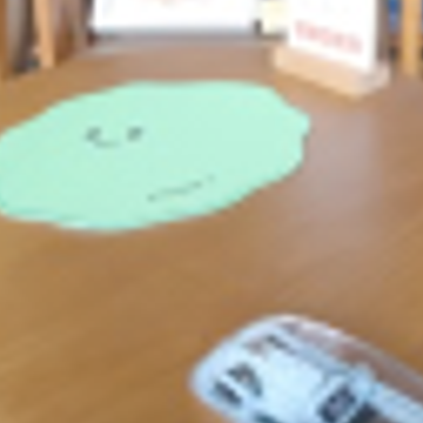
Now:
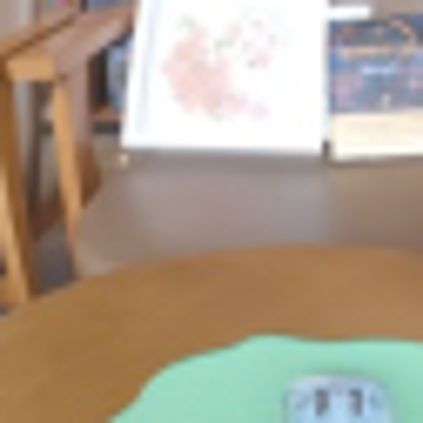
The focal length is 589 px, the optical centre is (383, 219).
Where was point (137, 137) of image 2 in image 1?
[104, 21]
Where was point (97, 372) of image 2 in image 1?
[21, 111]
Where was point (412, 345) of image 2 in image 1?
[239, 86]
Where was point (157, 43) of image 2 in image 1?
out of view
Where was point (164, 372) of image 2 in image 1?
[64, 106]
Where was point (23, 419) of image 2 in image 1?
out of view
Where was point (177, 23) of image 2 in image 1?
out of view
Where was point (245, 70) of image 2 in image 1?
out of view
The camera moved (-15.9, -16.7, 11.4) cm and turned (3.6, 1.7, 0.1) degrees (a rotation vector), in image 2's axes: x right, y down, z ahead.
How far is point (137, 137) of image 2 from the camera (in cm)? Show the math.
Match in image 1: (104, 21)
Lens distortion: too large to triangulate
Depth by eye: about 81.5 cm
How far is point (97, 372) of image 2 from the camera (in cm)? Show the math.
Match in image 1: (21, 111)
Lens distortion: too large to triangulate
Depth by eye: about 33.7 cm
